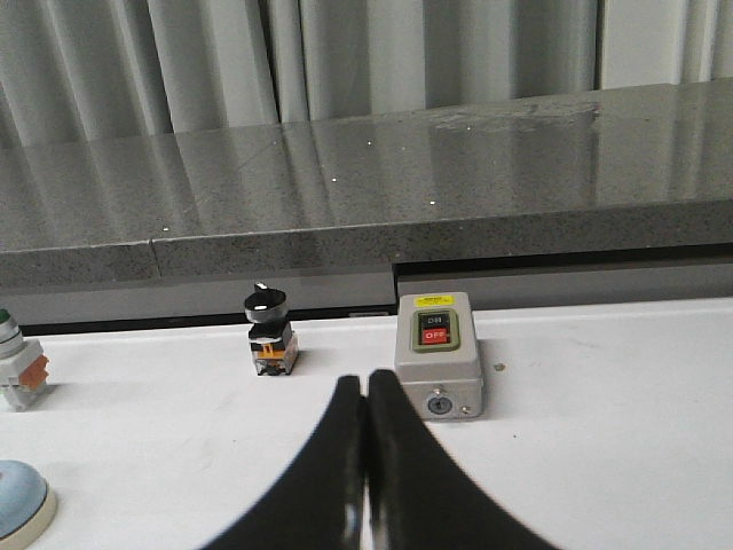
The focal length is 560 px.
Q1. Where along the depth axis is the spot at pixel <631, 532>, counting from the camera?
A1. 11.7 in

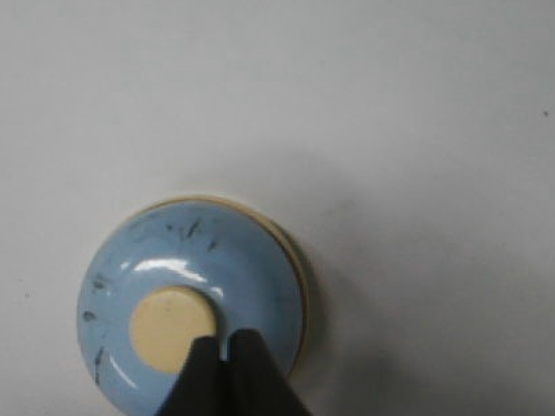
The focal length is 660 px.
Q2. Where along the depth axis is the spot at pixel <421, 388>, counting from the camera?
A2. 7.5 in

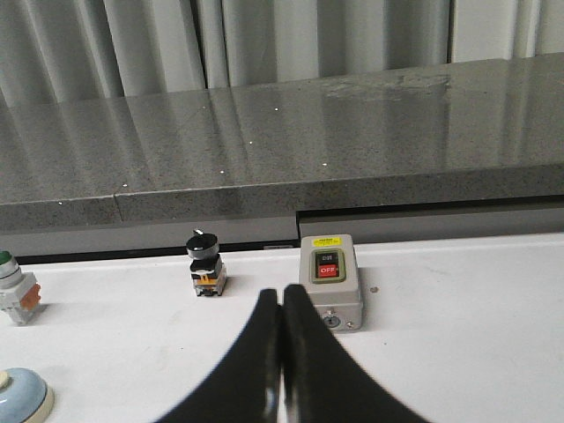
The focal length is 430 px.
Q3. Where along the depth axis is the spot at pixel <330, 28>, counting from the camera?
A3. 41.2 in

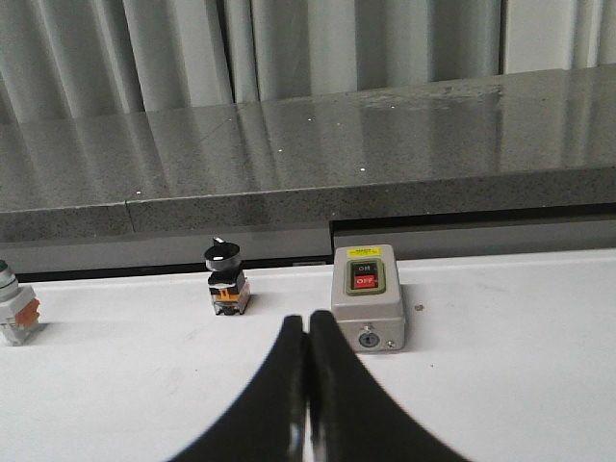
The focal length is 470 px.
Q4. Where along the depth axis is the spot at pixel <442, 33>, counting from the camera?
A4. 40.0 in

